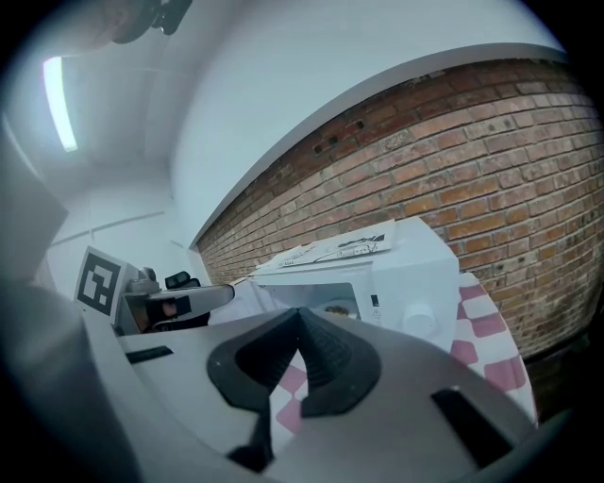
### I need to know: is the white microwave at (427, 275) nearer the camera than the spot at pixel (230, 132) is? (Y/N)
Y.

